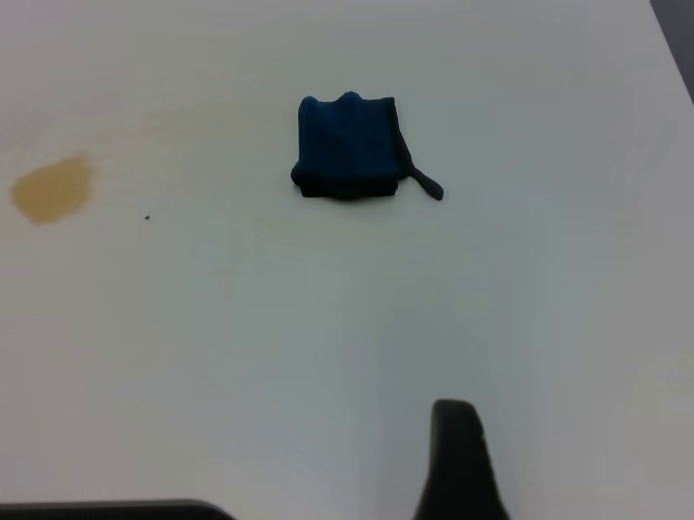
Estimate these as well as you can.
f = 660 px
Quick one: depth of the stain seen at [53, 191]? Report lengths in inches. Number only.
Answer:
23.5
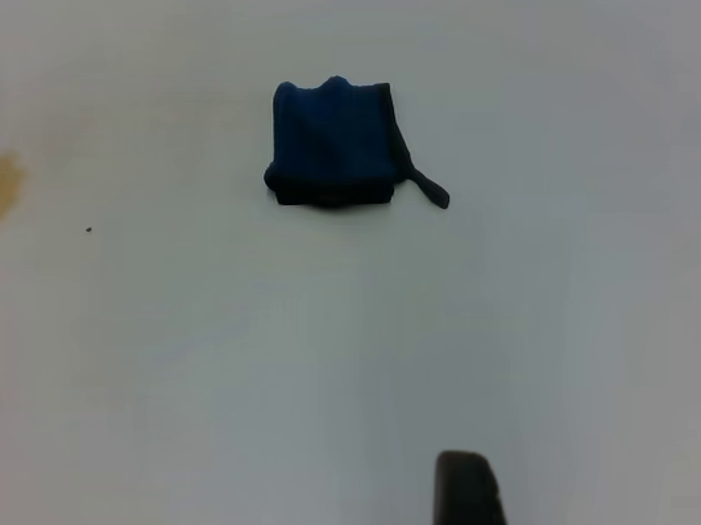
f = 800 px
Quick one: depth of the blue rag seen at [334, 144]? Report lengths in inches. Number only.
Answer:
23.5
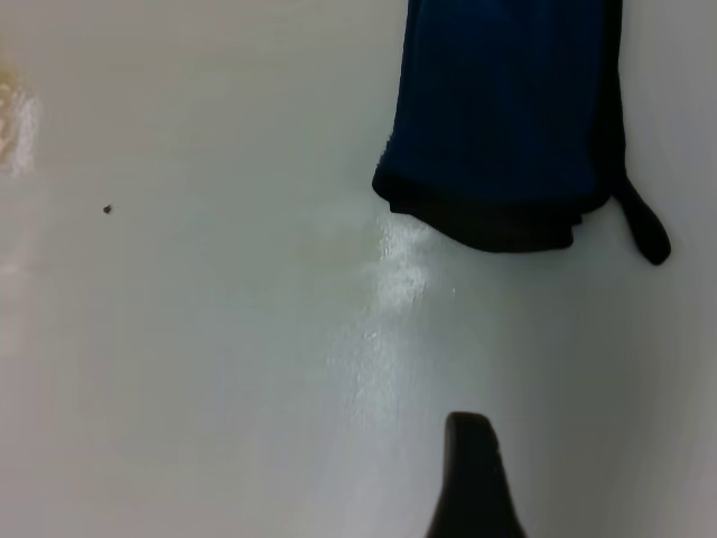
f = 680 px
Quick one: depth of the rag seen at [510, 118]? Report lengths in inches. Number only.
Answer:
11.9
